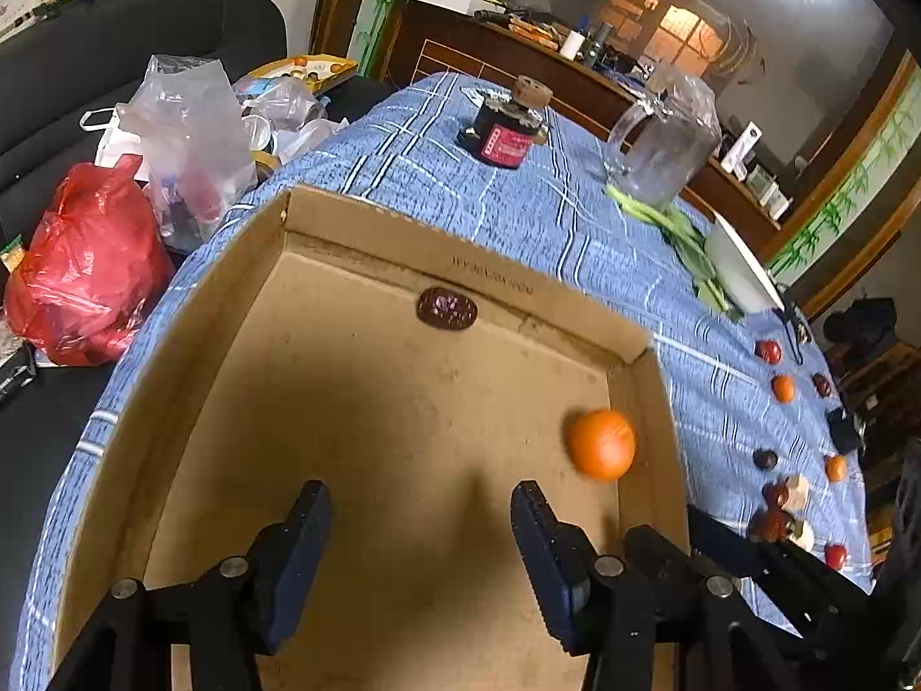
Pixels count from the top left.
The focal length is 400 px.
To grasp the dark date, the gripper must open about 2.0 cm.
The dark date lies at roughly 17.9 cm from the camera.
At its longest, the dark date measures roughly 3.0 cm.
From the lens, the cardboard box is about 16.2 cm away.
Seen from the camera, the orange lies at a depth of 16.2 cm.
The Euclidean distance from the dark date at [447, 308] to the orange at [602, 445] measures 9.4 cm.
